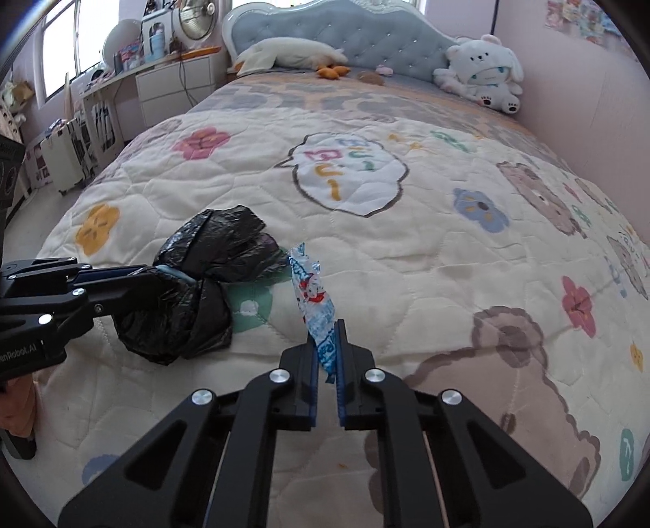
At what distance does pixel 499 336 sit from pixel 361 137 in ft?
1.055

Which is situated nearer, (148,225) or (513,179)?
(148,225)

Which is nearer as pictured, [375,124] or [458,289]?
[458,289]

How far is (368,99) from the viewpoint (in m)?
0.644

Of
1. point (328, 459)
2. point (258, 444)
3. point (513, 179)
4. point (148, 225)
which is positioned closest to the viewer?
point (258, 444)

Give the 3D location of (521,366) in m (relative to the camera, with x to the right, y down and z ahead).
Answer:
(0.142, 0.075, 0.129)

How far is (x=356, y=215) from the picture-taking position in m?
0.215

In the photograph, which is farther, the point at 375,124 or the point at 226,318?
the point at 375,124

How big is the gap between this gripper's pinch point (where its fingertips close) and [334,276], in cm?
5.0

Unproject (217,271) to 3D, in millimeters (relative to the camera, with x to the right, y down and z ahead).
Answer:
(-66, 5, 141)

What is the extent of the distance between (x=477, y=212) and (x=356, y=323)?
0.206 m

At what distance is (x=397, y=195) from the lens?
0.797 ft

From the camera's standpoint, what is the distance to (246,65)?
39.64 inches

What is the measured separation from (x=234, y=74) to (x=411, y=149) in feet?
5.477

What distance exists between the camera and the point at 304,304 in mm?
113

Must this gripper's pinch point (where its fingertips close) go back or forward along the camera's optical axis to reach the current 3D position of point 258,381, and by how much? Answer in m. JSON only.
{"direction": "back", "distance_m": 0.056}

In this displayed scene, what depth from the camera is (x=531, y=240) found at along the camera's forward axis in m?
0.230

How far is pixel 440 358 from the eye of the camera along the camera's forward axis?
134mm

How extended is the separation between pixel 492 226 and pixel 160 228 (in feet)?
1.101

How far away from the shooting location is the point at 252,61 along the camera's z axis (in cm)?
101.5

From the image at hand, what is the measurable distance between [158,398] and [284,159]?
0.263 meters

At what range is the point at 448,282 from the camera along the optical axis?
17.5 centimetres

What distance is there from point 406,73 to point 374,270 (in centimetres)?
188.5

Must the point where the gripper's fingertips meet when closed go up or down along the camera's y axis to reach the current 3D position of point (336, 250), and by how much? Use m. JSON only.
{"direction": "up", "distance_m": 0.047}

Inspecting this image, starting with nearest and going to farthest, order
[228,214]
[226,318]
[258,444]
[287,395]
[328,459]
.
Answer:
1. [258,444]
2. [287,395]
3. [328,459]
4. [226,318]
5. [228,214]

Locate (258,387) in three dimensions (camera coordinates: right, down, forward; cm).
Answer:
(-2.2, 4.0, 7.1)

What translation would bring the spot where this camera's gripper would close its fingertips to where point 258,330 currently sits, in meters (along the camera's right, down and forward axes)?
(-0.041, 0.003, 0.011)
